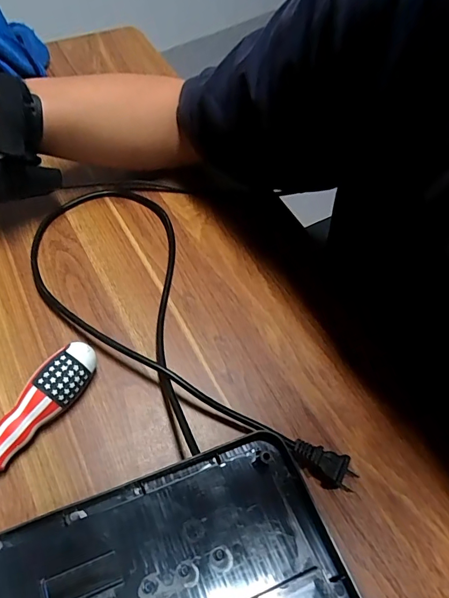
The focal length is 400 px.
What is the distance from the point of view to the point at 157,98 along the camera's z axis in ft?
1.31

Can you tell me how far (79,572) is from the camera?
19.6 centimetres

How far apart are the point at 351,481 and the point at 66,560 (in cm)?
21.7

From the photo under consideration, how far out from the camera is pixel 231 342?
36.1cm

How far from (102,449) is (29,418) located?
0.199ft

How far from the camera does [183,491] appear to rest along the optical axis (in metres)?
0.23

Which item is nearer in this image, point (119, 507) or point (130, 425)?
point (119, 507)

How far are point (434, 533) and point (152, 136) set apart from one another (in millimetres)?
420

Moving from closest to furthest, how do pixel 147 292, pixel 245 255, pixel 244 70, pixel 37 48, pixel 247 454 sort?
pixel 247 454 → pixel 244 70 → pixel 147 292 → pixel 245 255 → pixel 37 48

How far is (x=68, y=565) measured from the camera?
7.73 inches

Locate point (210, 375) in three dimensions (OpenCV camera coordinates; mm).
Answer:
(-13, 69, 340)

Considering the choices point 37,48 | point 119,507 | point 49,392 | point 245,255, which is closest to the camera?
point 119,507

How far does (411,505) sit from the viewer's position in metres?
0.30

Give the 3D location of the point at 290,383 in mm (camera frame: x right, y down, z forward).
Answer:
(56, 76, 346)

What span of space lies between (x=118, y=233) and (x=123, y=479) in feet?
0.81

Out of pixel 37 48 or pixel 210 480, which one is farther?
pixel 37 48

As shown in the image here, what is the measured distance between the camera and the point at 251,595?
7.96 inches

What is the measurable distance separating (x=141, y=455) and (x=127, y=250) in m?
0.21

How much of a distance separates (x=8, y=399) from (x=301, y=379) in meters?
0.25

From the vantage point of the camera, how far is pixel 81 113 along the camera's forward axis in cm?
36.4

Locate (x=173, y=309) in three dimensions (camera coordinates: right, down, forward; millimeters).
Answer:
(-49, 12, 373)

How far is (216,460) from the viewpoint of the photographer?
0.24m

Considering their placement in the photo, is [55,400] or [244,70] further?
[244,70]
